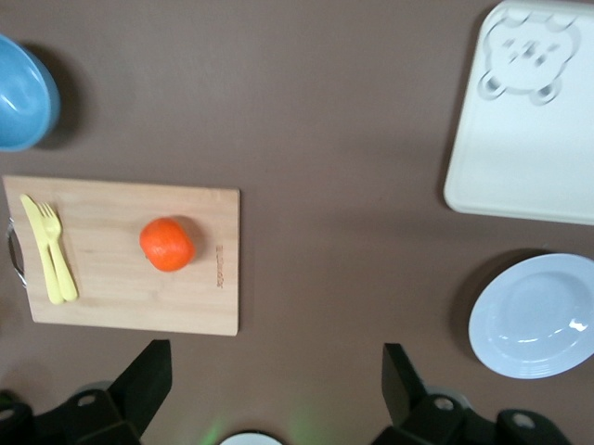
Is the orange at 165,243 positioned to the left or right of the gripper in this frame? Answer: left
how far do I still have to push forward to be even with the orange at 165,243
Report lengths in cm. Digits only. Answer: 29.5
